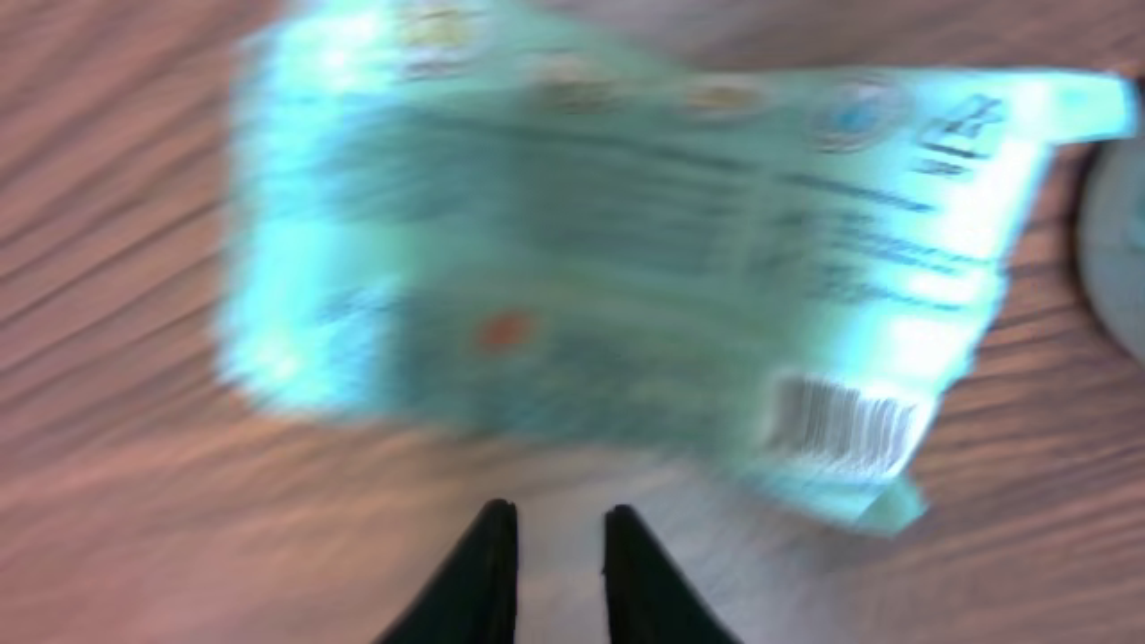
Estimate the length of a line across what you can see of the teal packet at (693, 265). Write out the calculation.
Physical span ~ 15.1 cm
Edges: (232, 208), (999, 304)
Span in pixels = sqrt((999 - 232)**2 + (304 - 208)**2) = 773 px
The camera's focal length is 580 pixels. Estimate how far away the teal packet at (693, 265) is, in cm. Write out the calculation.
Depth = focal length * physical span / span in pixels = 580 * 15.1 / 773 = 11.3 cm
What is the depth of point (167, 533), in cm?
14.6
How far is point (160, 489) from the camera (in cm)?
14.2
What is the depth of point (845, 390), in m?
0.110
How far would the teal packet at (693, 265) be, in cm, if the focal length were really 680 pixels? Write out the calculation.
Depth = focal length * physical span / span in pixels = 680 * 15.1 / 773 = 13.3 cm
